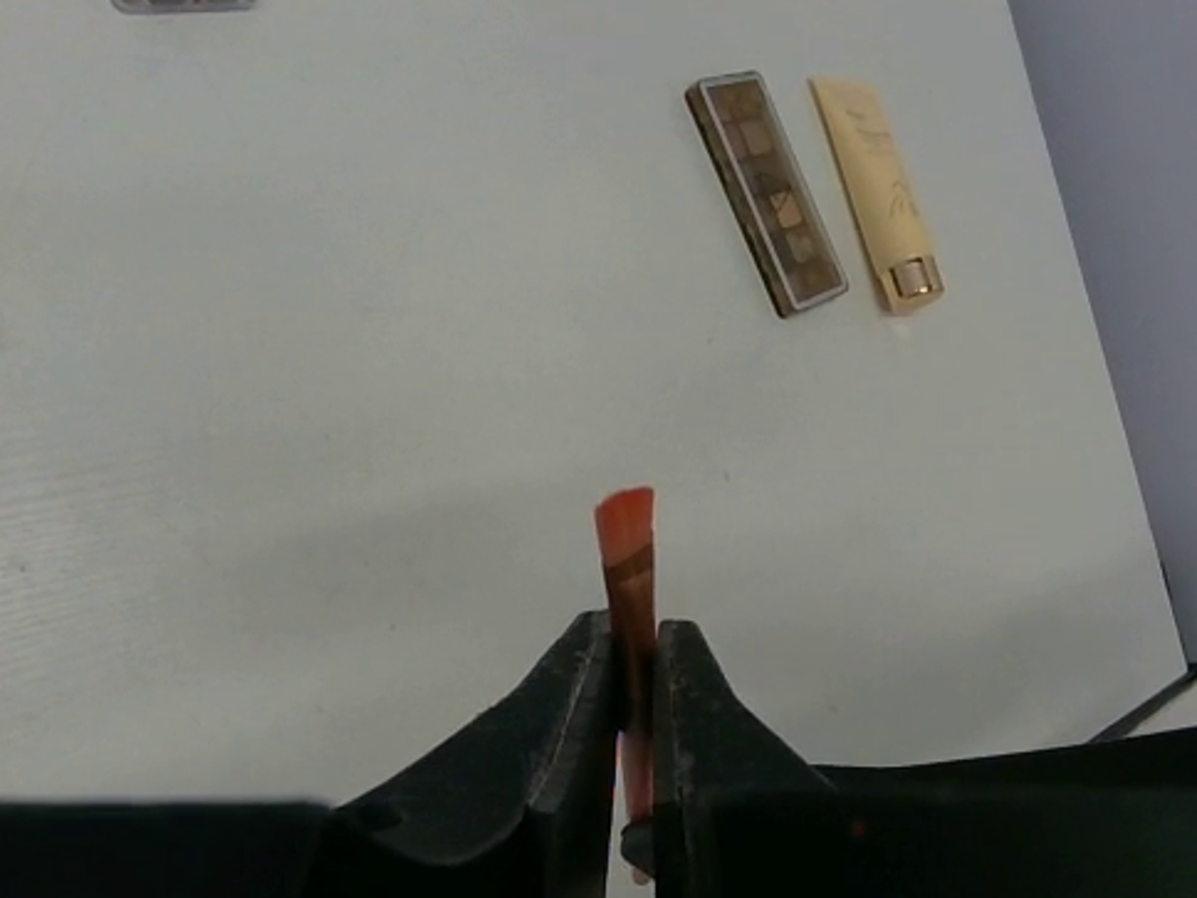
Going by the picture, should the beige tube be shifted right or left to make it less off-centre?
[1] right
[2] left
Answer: 2
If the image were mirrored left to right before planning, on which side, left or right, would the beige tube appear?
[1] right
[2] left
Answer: 2
